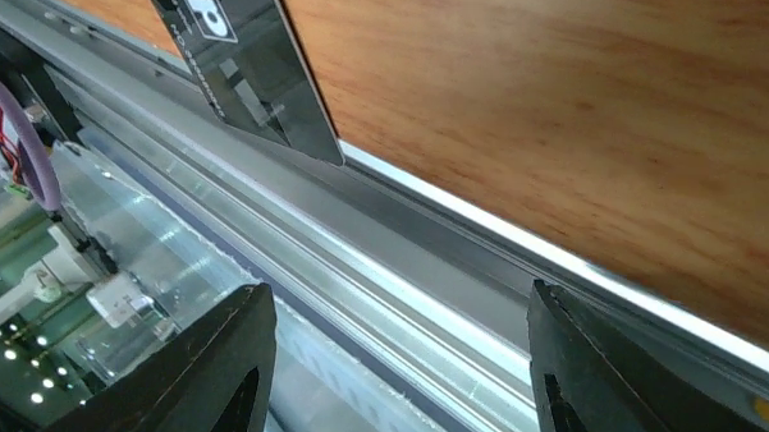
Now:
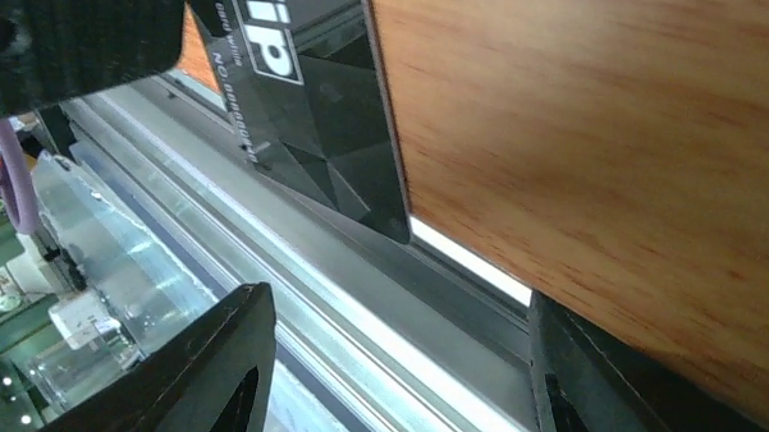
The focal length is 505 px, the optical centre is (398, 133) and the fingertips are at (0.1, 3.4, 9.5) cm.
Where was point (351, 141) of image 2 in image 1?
[284, 84]
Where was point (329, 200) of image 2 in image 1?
[283, 140]
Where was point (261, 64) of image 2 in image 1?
[206, 29]
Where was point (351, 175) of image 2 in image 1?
[290, 113]
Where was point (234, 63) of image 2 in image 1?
[187, 31]
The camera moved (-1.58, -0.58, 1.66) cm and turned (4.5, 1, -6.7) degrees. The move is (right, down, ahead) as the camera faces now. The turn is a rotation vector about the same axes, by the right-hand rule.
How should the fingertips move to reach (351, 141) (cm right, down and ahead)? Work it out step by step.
Same point in image 1: (284, 84)
Lens distortion: small
Corrected for the turn = (284, 84) rotated by (-4.5, -1, 6.7) degrees = (280, 110)
Shift in x = 280 - 351 = -71 px
Pixels from centre = 280 - 398 = -118 px
Depth = (focal length * move right - pixels from centre * move ahead) / shift = (505 * (-1.58) - (-118) * 1.66) / (-71) = (-797.9 - (-195.88)) / (-71) = -602.02 / (-71) = 8.5 cm
Right of the camera = (x - centre x) * depth / focal length = (351 - 398) * 8.5 / 505 = -0.8 cm
Down from the camera = (y - centre y) * depth / focal length = (141 - 133) * 8.5 / 505 = 0.1 cm
Offset = (right, down, depth) - fingertips = (-0.8, 0.1, 8.5) - (0.1, 3.4, 9.5) = (-0.9, -3.3, -1.0) cm
Is that point where the fingertips would close? no
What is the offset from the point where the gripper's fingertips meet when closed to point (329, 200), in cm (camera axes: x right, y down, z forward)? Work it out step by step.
Same point in image 1: (283, 140)
Lens distortion: small
Corrected for the turn = (283, 140) rotated by (-4.5, -1, 6.7) degrees = (271, 166)
Shift in x = 271 - 329 = -58 px
Pixels from centre = 271 - 398 = -127 px
Depth = (focal length * move right - pixels from centre * move ahead) / shift = (505 * (-1.58) - (-127) * 1.66) / (-58) = (-797.9 - (-210.82)) / (-58) = -587.08 / (-58) = 10.1 cm
Right of the camera = (x - centre x) * depth / focal length = (329 - 398) * 10.1 / 505 = -1.4 cm
Down from the camera = (y - centre y) * depth / focal length = (200 - 133) * 10.1 / 505 = 1.3 cm
Offset = (right, down, depth) - fingertips = (-1.4, 1.3, 10.1) - (0.1, 3.4, 9.5) = (-1.5, -2.1, 0.6) cm
Is that point where the fingertips would close? maybe
